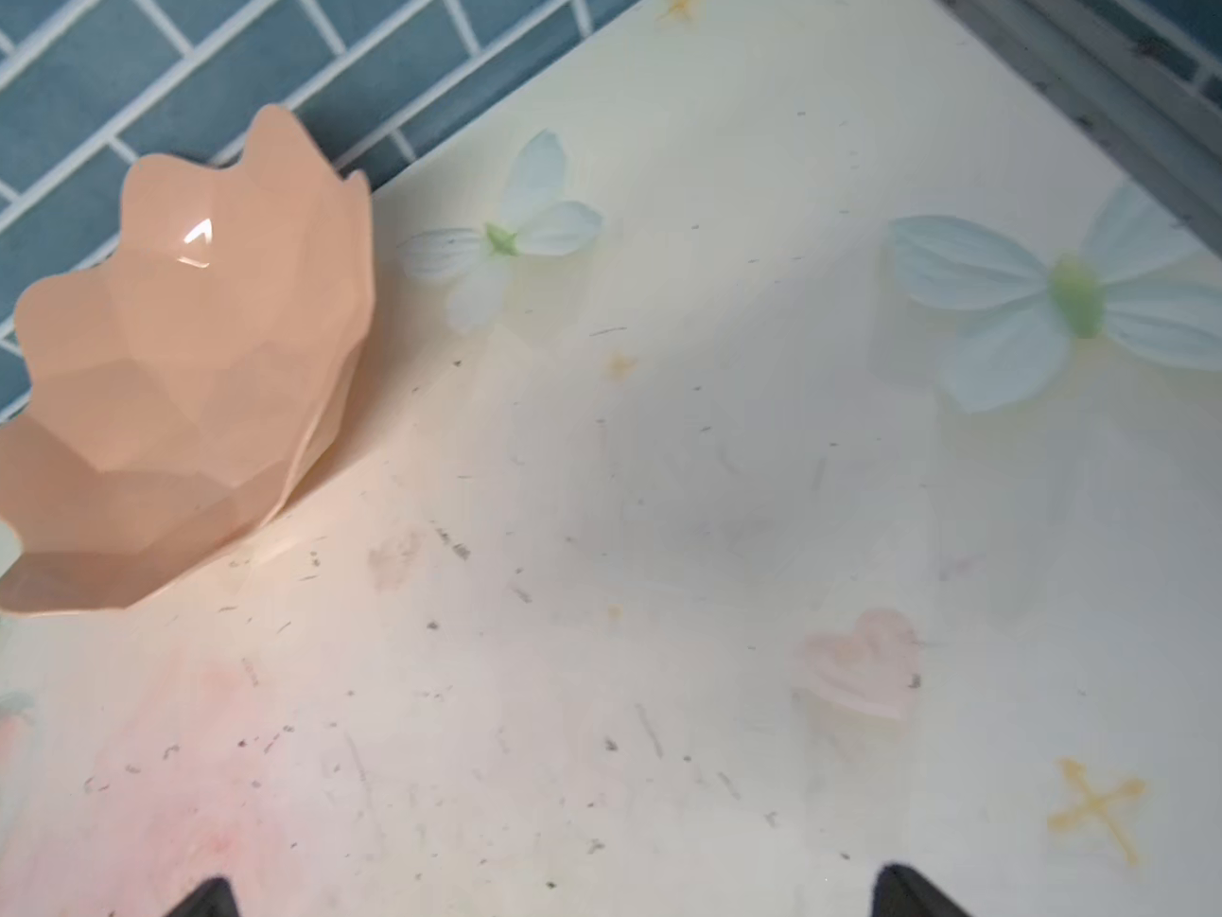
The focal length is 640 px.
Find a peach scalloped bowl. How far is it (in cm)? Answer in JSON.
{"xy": [185, 367], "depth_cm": 39.6}
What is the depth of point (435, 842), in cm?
24.8
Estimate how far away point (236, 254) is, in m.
0.375
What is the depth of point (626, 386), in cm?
27.8
